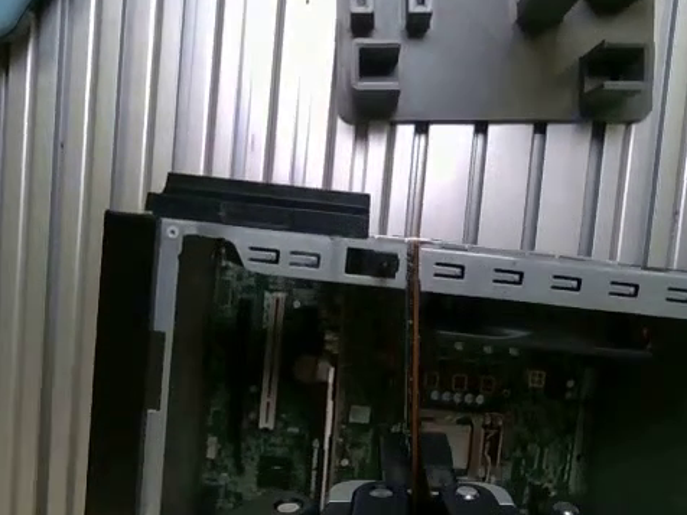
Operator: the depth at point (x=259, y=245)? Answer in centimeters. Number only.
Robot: 21.1
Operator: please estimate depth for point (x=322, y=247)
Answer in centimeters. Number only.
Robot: 21.1
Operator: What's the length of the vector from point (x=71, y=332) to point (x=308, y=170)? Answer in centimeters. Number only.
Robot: 19.3
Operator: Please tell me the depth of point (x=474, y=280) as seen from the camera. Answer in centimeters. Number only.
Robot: 21.0
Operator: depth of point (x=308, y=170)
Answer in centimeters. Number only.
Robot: 37.9
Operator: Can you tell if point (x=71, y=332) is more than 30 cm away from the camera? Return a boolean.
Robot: true
